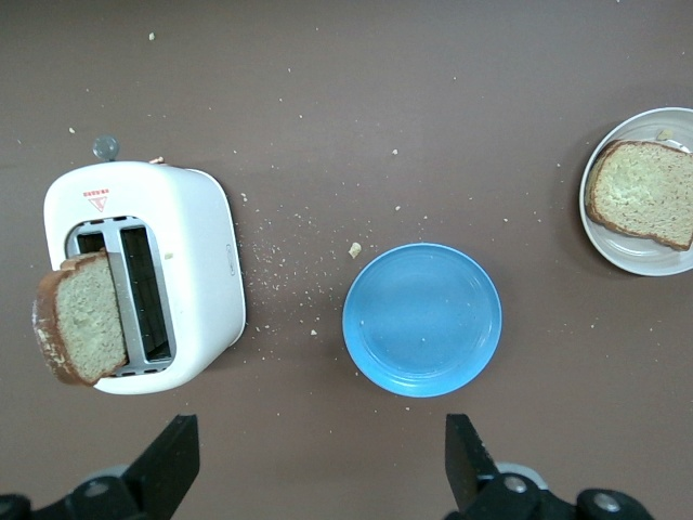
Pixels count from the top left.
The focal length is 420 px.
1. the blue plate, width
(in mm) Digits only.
198
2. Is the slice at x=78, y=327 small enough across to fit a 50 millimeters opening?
No
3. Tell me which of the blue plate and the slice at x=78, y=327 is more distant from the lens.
blue plate
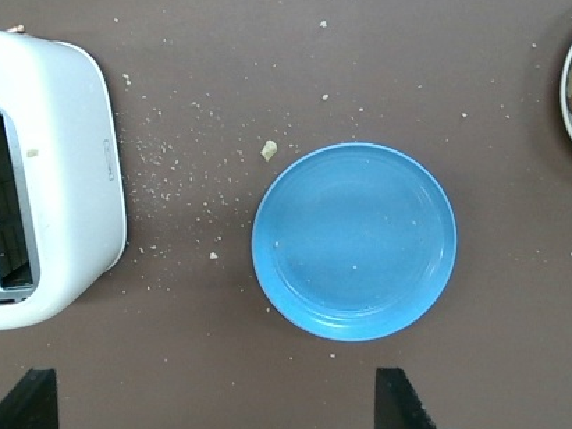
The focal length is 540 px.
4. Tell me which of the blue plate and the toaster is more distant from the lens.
blue plate
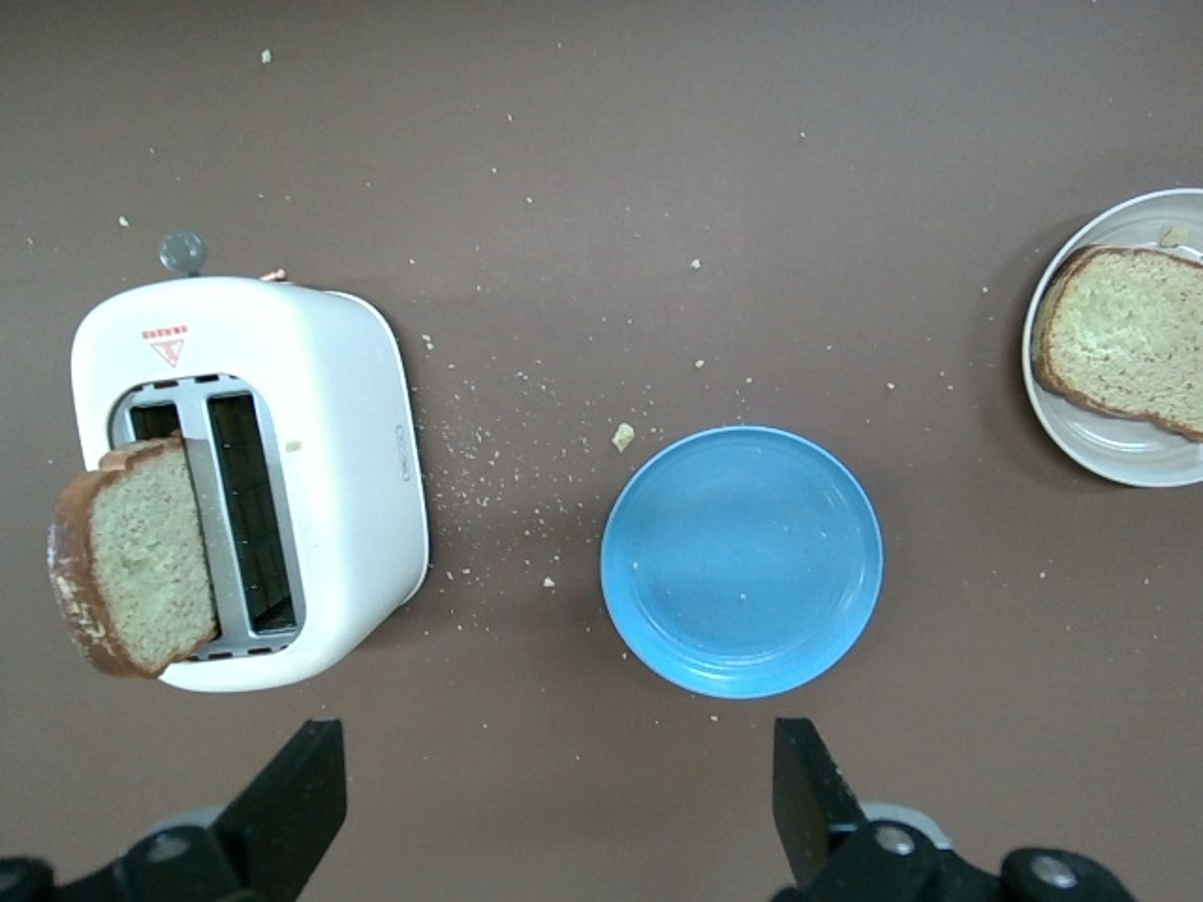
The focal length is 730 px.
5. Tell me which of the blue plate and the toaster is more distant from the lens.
blue plate
